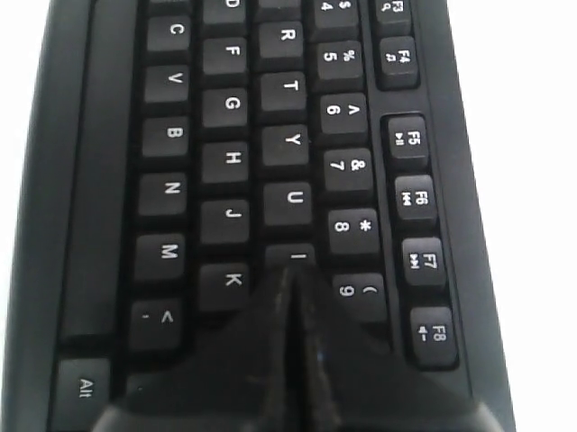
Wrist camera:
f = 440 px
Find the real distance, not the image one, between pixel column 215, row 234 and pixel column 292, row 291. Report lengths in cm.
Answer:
roughly 4.0 centimeters
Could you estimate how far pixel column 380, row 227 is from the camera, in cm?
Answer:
roughly 13.1 centimeters
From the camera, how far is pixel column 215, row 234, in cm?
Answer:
roughly 13.1 centimeters
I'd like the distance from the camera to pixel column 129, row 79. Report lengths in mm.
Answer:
roughly 148 millimeters
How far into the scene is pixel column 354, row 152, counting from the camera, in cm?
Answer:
roughly 13.6 centimeters
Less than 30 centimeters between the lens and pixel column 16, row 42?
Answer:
yes
